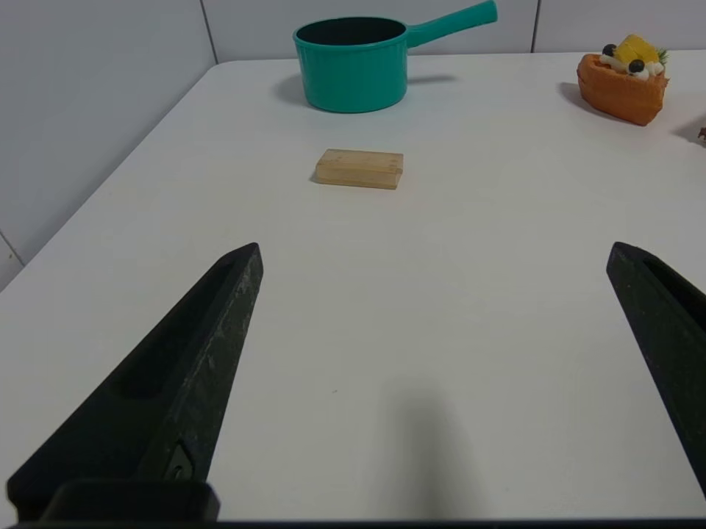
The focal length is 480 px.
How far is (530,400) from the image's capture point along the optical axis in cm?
20.8

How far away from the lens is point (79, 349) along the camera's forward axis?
26.1 centimetres

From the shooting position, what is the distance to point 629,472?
0.588ft

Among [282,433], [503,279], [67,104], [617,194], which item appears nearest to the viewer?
[282,433]

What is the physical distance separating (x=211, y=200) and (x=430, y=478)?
0.26 meters

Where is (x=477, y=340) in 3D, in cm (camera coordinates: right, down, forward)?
(6.4, 3.9, 23.7)

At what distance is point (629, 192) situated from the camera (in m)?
0.33

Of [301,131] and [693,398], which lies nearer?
[693,398]

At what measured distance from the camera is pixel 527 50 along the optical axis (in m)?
0.57

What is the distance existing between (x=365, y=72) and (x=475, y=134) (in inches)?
4.56

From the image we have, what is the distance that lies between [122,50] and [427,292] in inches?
14.09

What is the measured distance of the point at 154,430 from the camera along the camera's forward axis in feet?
0.23

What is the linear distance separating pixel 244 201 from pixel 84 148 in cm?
14.3

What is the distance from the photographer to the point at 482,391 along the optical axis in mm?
214

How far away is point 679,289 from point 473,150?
0.32 meters

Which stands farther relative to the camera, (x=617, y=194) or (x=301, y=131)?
(x=301, y=131)

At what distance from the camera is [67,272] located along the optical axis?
0.31 meters

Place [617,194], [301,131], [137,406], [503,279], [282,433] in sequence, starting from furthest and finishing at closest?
[301,131] > [617,194] > [503,279] > [282,433] > [137,406]

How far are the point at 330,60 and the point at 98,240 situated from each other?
245mm

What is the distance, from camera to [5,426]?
0.752ft

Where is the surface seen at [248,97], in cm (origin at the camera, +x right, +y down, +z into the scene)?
(-11.0, -17.8, 51.7)

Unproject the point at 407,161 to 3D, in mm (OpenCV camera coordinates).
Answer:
(46, -84, 386)

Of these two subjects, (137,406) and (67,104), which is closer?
(137,406)
